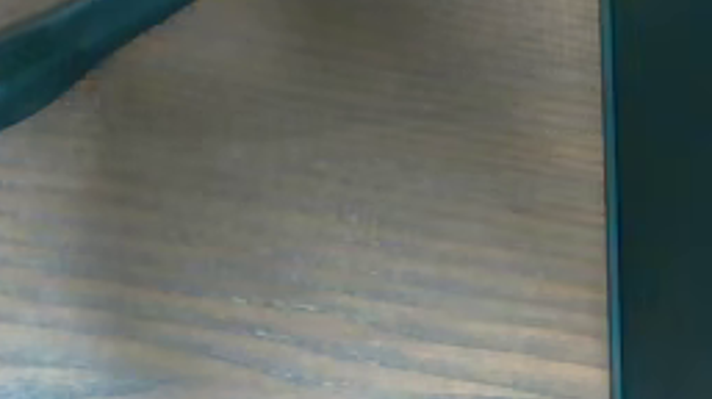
the point at (20, 31) or the point at (491, 51) nearer to camera
=> point at (20, 31)
Looking at this photo, what's the depth of the point at (585, 123) in mm?
=> 289
Can you tell how far the point at (408, 375) is from the camera in mm?
=> 268
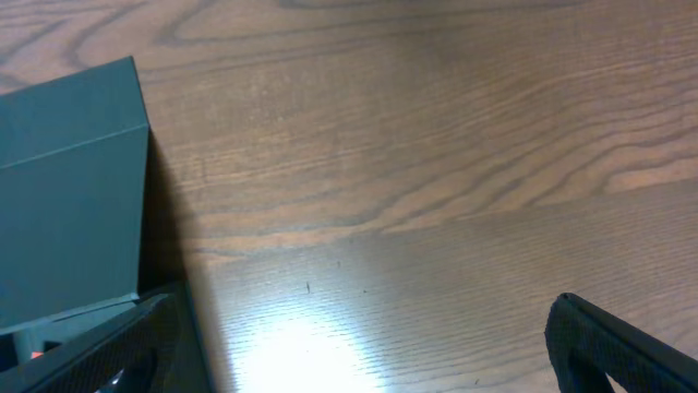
the point at (664, 360) or the point at (72, 147) nearer to camera
=> point at (664, 360)
Looking at this photo, what's the depth of the point at (383, 298) in mm?
=> 354
Can you tell how far the point at (303, 343) is from the camera in mm?
=> 357
